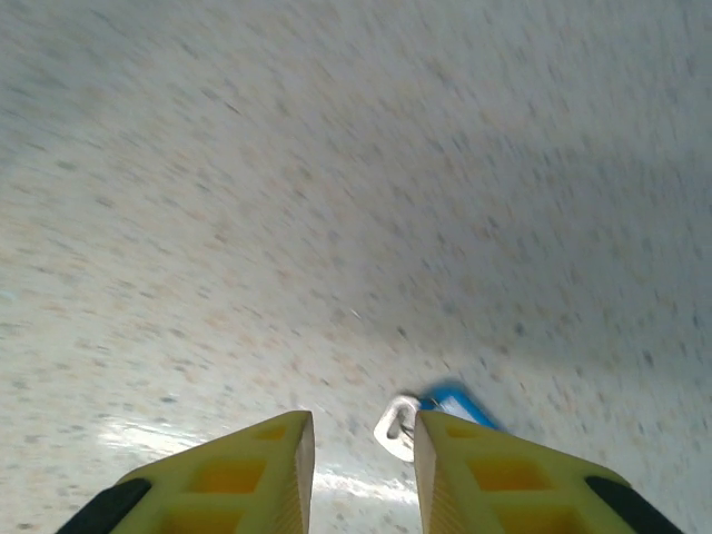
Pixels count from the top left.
Depth check: which is nearer the camera, the speckled tabletop seen at (334, 167) or the point at (244, 450)? Tell me briefly.
Answer:
The point at (244, 450) is closest.
Estimate how far from the lens the point at (115, 59) is. Tell me briefly.
Answer:
Approximately 0.185 meters.
Estimate the distance between the camera and the point at (583, 375). Tell me briefly.
Answer:
Looks like 0.169 meters.
Distance, the point at (244, 450) to the speckled tabletop seen at (334, 167)? Tell me briefly.
Answer:
It's about 0.128 meters.
From the camera, how far is the point at (557, 79)? Tell me briefly.
Answer:
Somewhere near 0.170 meters.
Is the point at (283, 514) located more distant from the camera compared to the point at (65, 225)?
Answer:
No
